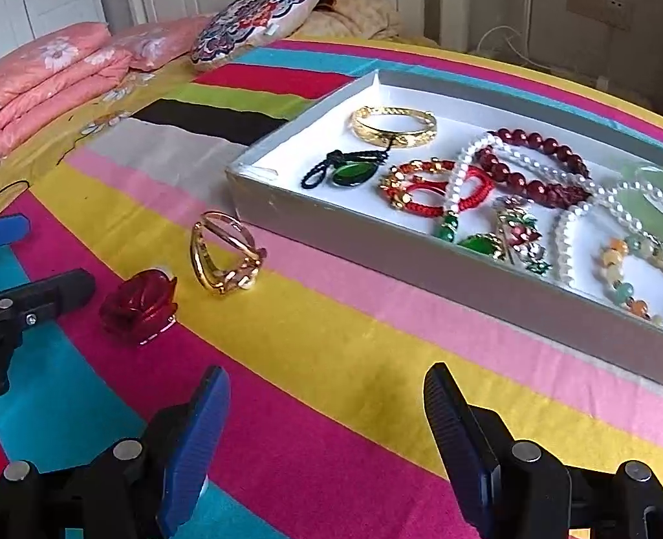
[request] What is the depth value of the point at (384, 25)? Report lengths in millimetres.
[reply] 926
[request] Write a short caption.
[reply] An open gripper hovers over a striped cloth with a tray of bracelets and other jewelry.
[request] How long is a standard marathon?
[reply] About 42.2 km
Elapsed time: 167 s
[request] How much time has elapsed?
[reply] 167 seconds have elapsed.
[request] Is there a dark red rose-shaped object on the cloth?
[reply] Yes, a dark red rose-shaped object is on the cloth.
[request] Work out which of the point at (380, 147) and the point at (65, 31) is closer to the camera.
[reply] point at (380, 147)
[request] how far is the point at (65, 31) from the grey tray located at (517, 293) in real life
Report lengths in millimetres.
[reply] 1449
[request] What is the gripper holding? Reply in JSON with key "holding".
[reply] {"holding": null}
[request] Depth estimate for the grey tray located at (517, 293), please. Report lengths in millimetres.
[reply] 138
